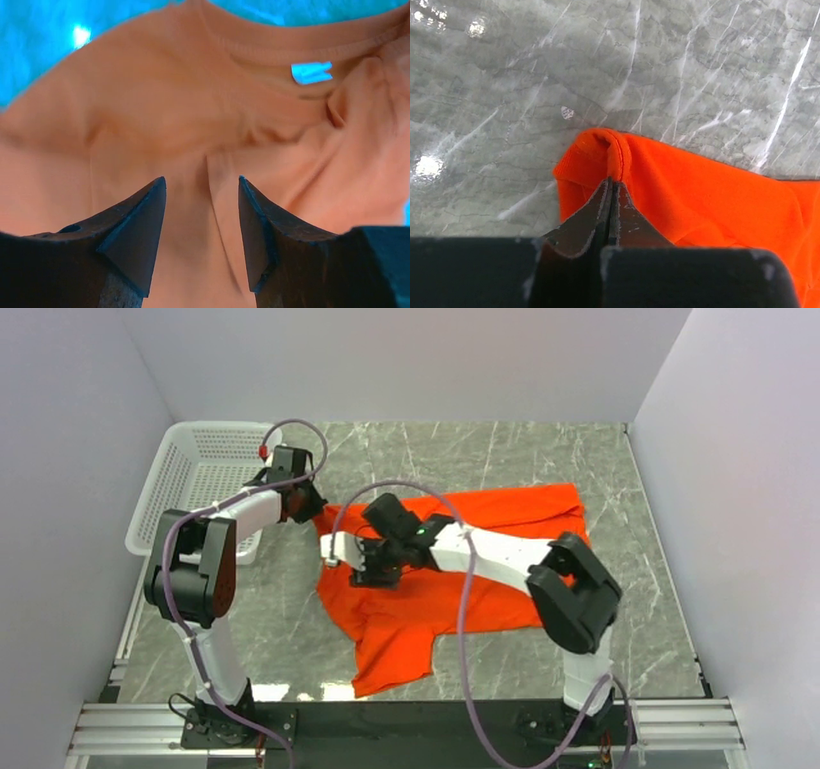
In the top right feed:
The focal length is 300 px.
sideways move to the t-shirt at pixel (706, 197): 2.3in right
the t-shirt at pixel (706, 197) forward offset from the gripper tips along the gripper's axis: 1.0in
